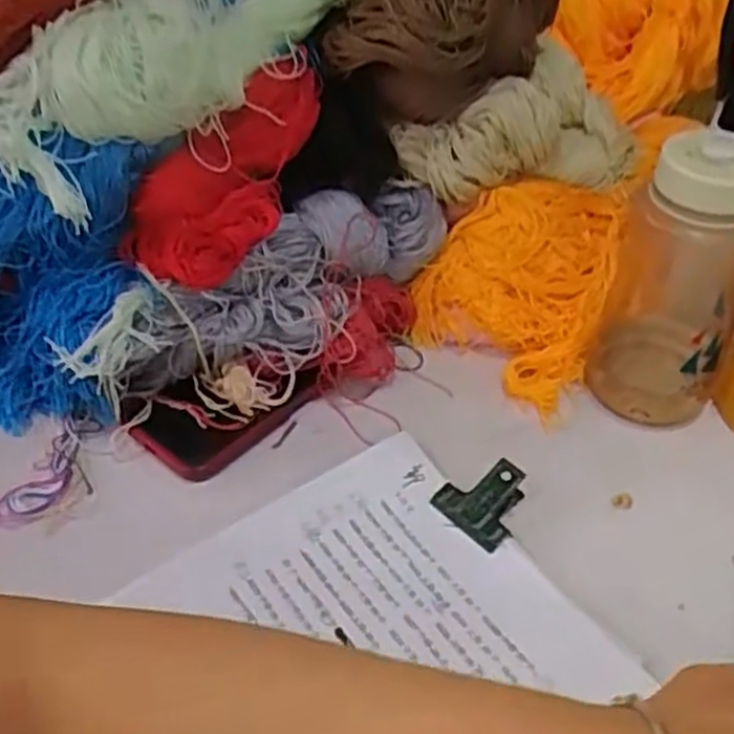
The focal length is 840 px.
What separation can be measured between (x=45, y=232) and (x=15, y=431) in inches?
5.10

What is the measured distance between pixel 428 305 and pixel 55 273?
0.820 ft

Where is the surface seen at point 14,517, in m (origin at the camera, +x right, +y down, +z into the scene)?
(-0.204, 0.087, 0.484)

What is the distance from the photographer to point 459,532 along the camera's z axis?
0.482m

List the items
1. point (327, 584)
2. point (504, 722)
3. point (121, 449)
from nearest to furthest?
1. point (504, 722)
2. point (327, 584)
3. point (121, 449)

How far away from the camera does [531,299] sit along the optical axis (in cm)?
58.2

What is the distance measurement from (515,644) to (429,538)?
77 mm

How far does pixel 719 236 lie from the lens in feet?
1.562

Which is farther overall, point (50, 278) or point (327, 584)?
point (50, 278)

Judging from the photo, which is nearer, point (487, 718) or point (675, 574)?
point (487, 718)

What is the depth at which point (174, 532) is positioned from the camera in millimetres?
480

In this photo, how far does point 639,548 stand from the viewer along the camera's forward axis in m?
0.480

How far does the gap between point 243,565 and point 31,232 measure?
243mm

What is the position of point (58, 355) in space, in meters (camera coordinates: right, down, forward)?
(-0.190, -0.007, 0.512)

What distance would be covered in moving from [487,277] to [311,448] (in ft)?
0.558

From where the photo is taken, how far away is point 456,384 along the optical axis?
572 mm

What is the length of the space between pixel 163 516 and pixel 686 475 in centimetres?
31.6

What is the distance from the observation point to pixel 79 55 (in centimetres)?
49.1

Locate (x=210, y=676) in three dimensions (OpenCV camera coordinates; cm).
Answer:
(-5.6, 10.9, 29.9)

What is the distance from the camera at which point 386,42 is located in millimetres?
535

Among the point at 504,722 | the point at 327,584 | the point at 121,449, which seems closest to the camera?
the point at 504,722

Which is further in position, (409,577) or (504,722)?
(409,577)

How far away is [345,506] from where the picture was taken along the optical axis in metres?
0.489
